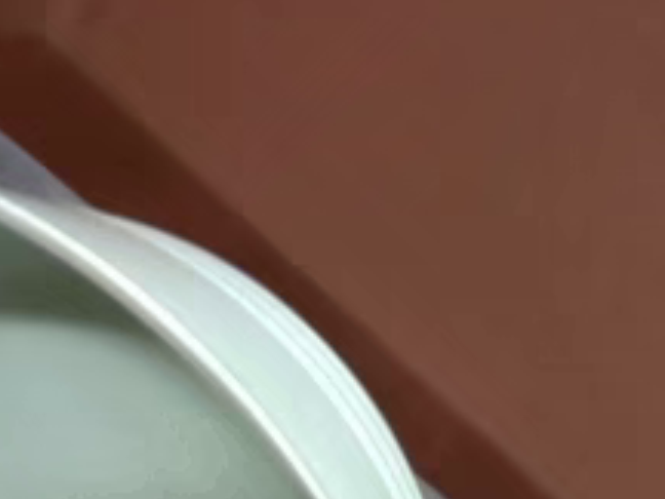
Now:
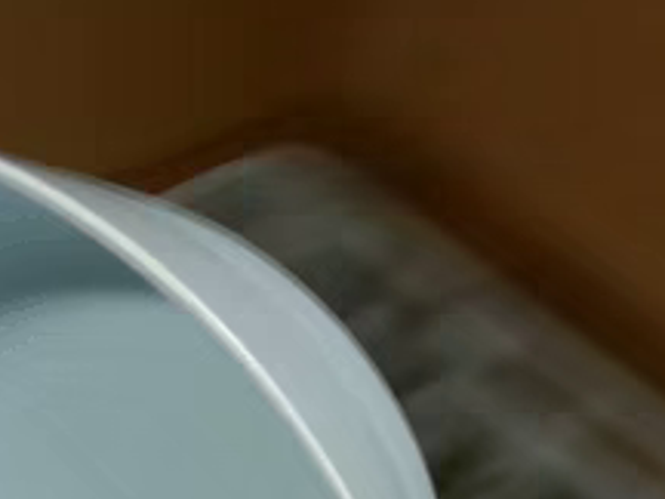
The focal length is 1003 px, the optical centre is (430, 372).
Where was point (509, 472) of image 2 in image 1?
hidden
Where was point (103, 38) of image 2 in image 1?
out of view
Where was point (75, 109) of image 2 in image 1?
out of view
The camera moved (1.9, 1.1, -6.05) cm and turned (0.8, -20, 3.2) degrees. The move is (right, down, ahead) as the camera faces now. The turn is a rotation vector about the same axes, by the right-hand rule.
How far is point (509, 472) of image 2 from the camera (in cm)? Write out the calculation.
In image 1: hidden, so can't triangulate
Estimated depth ≈ 45.5 cm
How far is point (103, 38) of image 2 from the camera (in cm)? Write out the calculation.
In image 1: out of view, so can't triangulate
Estimated depth ≈ 57.1 cm
